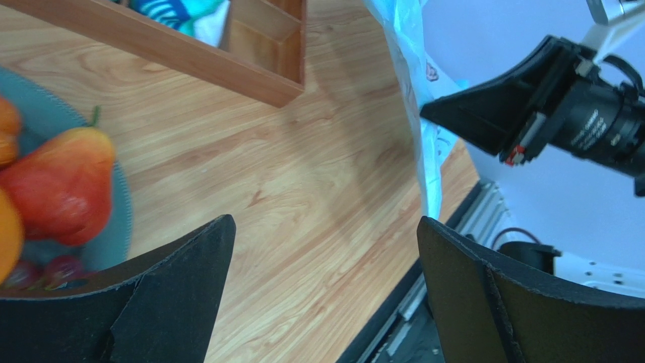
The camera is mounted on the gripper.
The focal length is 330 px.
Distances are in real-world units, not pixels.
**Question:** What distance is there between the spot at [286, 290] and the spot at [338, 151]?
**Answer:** about 7.5 inches

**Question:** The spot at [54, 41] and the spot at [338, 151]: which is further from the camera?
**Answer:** the spot at [338, 151]

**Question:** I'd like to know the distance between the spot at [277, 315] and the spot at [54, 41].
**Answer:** about 12.0 inches

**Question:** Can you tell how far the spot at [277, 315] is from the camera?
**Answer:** about 13.0 inches

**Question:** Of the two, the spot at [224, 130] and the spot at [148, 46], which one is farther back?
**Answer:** the spot at [224, 130]

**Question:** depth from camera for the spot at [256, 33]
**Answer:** about 15.2 inches

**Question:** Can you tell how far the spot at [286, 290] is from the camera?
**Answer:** about 13.5 inches

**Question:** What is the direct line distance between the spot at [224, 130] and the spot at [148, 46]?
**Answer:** about 3.9 inches

